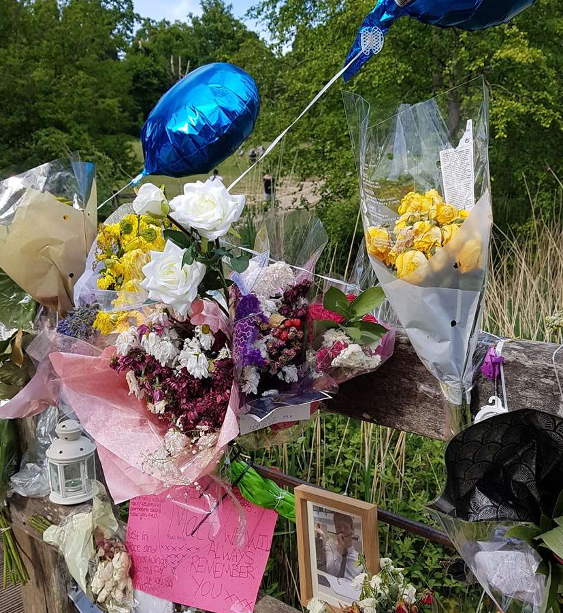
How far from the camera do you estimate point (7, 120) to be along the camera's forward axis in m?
8.52

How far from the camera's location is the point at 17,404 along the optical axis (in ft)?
5.23

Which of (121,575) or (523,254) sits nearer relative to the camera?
(121,575)

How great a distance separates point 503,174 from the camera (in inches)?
256

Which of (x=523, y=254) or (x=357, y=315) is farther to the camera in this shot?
(x=523, y=254)

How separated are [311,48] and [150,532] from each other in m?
5.59

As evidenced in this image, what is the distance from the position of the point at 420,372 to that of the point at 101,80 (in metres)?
9.24

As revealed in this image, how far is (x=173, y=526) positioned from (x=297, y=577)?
0.97 metres

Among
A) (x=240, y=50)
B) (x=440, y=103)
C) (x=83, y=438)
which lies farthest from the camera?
(x=240, y=50)

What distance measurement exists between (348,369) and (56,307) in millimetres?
936

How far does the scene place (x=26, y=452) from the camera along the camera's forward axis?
6.95 feet

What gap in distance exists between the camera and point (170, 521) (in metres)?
1.61

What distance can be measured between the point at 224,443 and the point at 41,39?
9167mm

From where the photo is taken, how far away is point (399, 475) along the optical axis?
256 cm

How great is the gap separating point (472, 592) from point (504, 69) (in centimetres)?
532

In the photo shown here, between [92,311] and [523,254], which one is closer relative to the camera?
[92,311]

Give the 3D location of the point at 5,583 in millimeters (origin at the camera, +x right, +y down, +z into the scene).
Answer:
(-965, 969, 2276)

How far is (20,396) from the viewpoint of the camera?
158cm

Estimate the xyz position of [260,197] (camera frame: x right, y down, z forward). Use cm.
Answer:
(-14, -72, 425)

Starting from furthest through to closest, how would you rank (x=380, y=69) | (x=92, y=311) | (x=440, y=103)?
(x=380, y=69) → (x=92, y=311) → (x=440, y=103)

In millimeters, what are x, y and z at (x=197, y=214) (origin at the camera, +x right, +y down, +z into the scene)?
(-141, -155, 1093)

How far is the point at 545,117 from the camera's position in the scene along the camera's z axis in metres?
5.41

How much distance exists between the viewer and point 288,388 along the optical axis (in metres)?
1.23
